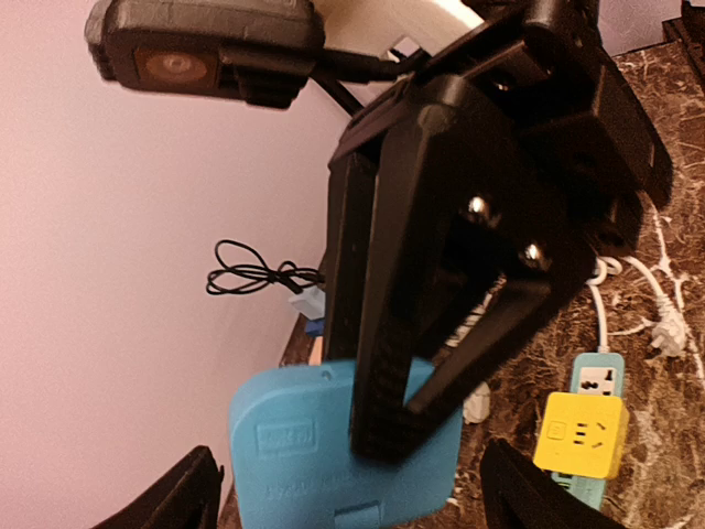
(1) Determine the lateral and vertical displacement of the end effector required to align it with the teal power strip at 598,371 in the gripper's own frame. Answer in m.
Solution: right: 0.222 / down: 0.109
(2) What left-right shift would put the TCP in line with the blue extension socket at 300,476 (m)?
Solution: left: 0.013
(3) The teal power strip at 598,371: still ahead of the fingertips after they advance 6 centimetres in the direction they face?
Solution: Yes
